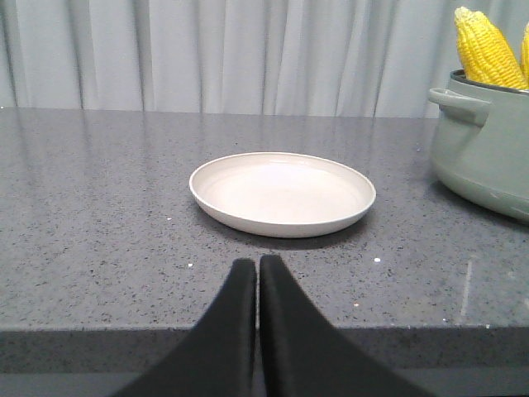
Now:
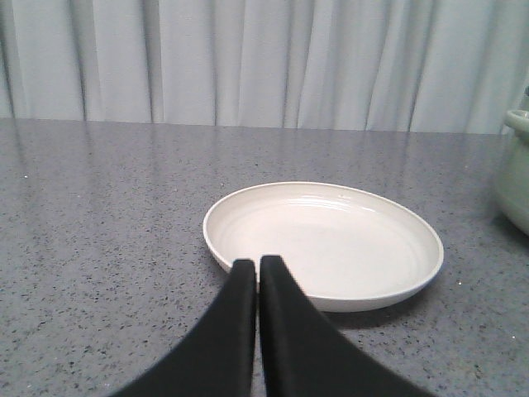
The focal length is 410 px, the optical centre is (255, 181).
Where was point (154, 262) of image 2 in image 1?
[150, 211]
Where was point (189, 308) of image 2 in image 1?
[179, 238]
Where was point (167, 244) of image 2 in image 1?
[160, 199]
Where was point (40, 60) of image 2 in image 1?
[41, 55]
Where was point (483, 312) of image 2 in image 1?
[403, 239]
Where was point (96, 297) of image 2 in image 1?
[106, 232]
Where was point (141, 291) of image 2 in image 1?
[141, 229]
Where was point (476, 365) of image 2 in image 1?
[389, 269]
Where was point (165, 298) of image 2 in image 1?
[160, 233]
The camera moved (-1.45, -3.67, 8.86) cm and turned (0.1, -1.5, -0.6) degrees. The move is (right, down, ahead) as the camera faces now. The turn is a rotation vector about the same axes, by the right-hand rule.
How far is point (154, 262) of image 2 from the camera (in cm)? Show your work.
In image 1: (150, 211)
Lens distortion: small
With the camera's turn undone = (150, 211) rotated by (-0.1, 1.5, 0.6) degrees = (161, 210)
Parallax in y = 210 - 262 = -52 px
Pixels from centre = 210 - 181 = 29 px
Depth = (focal length * move down - pixels from centre * move ahead) / parallax = (410 * (-3.67) - 29 * 8.86) / (-52) = (-1504.7 - 256.94) / (-52) = -1761.64 / (-52) = 33.9 cm
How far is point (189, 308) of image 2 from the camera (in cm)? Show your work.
In image 1: (179, 238)
Lens distortion: small
With the camera's turn undone = (179, 238) rotated by (-0.1, 1.5, 0.6) degrees = (189, 238)
Parallax in y = 238 - 308 = -70 px
Pixels from centre = 238 - 181 = 57 px
Depth = (focal length * move down - pixels from centre * move ahead) / parallax = (410 * (-3.67) - 57 * 8.86) / (-70) = (-1504.7 - 505.02) / (-70) = -2009.72 / (-70) = 28.7 cm
